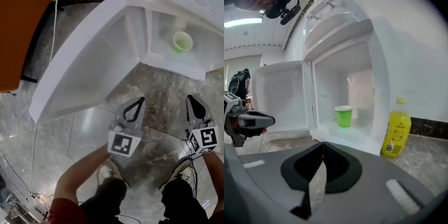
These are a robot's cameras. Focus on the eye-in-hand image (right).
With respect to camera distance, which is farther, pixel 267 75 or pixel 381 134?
pixel 267 75

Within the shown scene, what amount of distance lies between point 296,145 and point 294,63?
0.385 m

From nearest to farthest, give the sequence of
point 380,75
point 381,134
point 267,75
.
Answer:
point 380,75 < point 381,134 < point 267,75

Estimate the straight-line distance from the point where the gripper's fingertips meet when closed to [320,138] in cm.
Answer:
15.8

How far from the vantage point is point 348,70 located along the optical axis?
33.7 centimetres

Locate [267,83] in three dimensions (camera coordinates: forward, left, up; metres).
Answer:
(0.201, 0.326, 0.139)

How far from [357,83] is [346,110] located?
0.188 m

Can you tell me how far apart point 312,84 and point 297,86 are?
7.7 centimetres

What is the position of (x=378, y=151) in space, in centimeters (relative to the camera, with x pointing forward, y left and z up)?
(16.6, -12.7, -11.3)

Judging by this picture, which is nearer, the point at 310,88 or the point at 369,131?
the point at 369,131

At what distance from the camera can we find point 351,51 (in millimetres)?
186

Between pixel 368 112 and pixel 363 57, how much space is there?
9.78 inches

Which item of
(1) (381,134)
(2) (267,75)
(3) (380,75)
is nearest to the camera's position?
(3) (380,75)

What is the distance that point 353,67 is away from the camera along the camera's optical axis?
0.999 feet

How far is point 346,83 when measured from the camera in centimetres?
36.4

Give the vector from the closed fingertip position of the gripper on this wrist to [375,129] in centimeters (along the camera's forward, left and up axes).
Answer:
(7.3, -14.1, -0.1)

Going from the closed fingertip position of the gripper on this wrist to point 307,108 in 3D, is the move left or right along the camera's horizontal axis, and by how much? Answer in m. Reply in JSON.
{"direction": "left", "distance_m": 0.104}

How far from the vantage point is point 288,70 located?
0.792ft

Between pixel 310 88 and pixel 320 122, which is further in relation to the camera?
pixel 320 122

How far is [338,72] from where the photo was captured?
0.358 m

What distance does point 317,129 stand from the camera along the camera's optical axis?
1.025 ft

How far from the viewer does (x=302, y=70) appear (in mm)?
247

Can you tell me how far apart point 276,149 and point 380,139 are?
39.1 cm

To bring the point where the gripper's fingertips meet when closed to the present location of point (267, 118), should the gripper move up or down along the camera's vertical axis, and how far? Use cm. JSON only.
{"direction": "up", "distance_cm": 2.8}

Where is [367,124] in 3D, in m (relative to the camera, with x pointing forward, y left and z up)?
(0.286, -0.139, -0.057)

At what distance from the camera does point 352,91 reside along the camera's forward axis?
0.355 meters

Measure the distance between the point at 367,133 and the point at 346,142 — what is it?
79 mm
